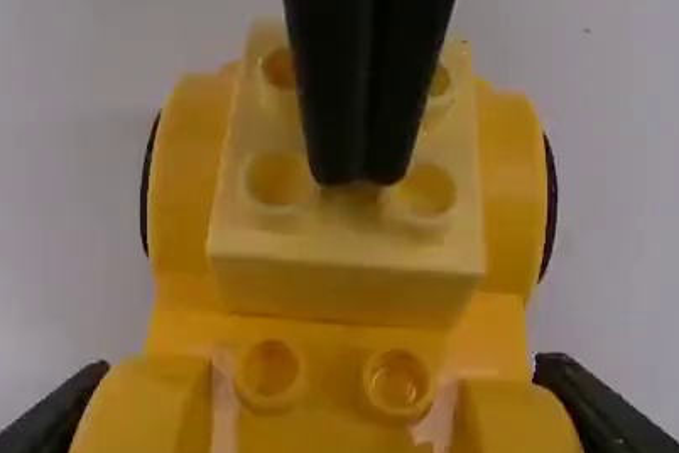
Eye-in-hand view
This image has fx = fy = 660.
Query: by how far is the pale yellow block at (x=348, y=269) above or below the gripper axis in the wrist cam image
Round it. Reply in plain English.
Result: On the wrist cam picture, the pale yellow block at (x=348, y=269) is away from where the fingers aim, vertically, by 3 centimetres up.
